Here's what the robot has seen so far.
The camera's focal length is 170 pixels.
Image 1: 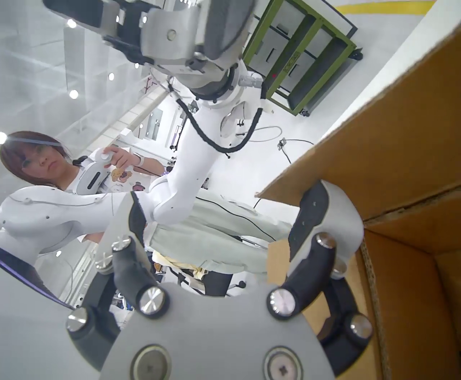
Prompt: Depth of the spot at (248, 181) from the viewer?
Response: 2.3 metres, roughly.

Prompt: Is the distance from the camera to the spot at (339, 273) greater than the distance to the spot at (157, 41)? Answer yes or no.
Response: No

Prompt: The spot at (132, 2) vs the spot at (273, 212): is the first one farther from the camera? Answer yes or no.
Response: No

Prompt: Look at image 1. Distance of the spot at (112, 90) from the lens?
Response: The camera is 4.6 metres from the spot at (112, 90).

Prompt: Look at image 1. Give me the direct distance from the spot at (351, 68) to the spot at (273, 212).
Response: ~1.4 metres

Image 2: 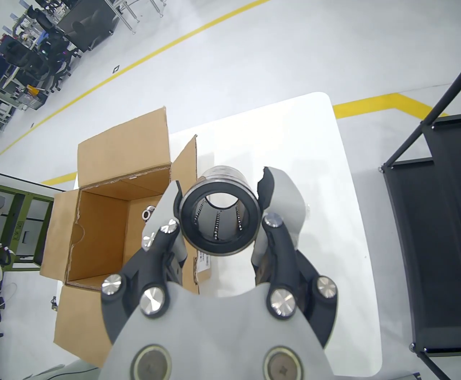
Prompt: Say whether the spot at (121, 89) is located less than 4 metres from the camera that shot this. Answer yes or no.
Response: Yes

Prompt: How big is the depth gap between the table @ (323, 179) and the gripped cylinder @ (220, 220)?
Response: Around 0.2 metres, I think.

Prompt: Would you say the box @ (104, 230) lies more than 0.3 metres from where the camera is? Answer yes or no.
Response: Yes

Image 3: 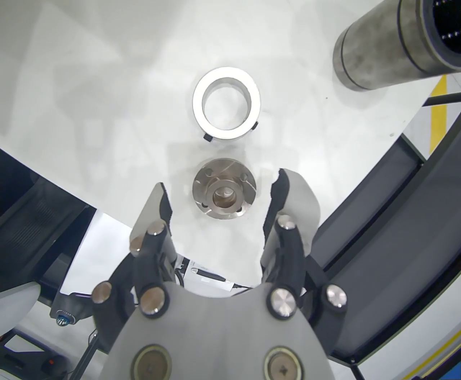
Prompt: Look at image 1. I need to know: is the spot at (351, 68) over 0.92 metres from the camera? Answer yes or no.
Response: Yes

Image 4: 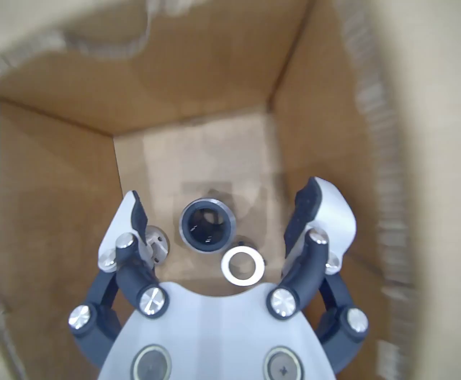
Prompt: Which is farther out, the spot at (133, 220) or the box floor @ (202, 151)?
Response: The box floor @ (202, 151) is further.

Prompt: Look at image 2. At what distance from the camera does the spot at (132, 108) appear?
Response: Roughly 1.8 metres.

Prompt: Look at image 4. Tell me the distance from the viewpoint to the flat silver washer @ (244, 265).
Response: About 0.2 metres.

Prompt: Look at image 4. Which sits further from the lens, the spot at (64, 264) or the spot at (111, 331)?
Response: My answer is the spot at (64, 264).

